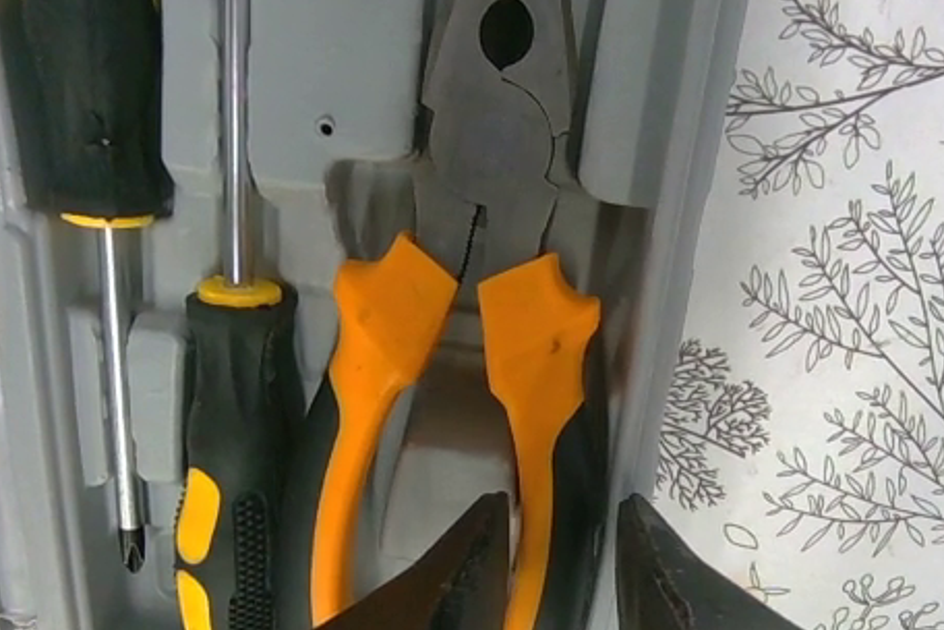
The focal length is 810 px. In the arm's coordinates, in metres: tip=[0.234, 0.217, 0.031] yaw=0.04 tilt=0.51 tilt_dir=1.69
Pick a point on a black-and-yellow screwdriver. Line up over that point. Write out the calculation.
Black-and-yellow screwdriver: at (247, 403)
Going straight down, the gripper lands at: (560, 512)
Gap right in the picture ~ -0.056 m
Gap up in the picture ~ 0.020 m
Picture right, in the arm's axes = (cos(yaw), sin(yaw)) = (cos(0.04), sin(0.04)) = (0.999, 0.040)
Picture up, in the arm's axes = (-sin(yaw), cos(yaw)) = (-0.040, 0.999)
Move = gap right * picture right + gap up * picture up = -0.056 * (0.999, 0.040) + 0.020 * (-0.040, 0.999) = (-0.057, 0.018) m
Target = tip + move = (0.234, 0.217) + (-0.057, 0.018) = (0.177, 0.235) m
Length of the move = sqrt((-0.057)**2 + 0.018**2) = 0.060 m
Lined up already (within 0.02 m)? 0.060 >= 0.02, so no
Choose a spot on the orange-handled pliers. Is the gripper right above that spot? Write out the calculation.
Orange-handled pliers: at (499, 59)
Going straight down, the gripper lands at: (560, 512)
Gap right in the picture ~ -0.010 m
Gap up in the picture ~ 0.077 m
Picture right, in the arm's axes = (cos(yaw), sin(yaw)) = (cos(0.04), sin(0.04)) = (0.999, 0.040)
Picture up, in the arm's axes = (-sin(yaw), cos(yaw)) = (-0.040, 0.999)
Move = gap right * picture right + gap up * picture up = -0.010 * (0.999, 0.040) + 0.077 * (-0.040, 0.999) = (-0.013, 0.077) m
Target = tip + move = (0.234, 0.217) + (-0.013, 0.077) = (0.221, 0.294) m
Length of the move = sqrt((-0.013)**2 + 0.077**2) = 0.078 m
Lined up (within 0.02 m)? 0.078 >= 0.02, so no
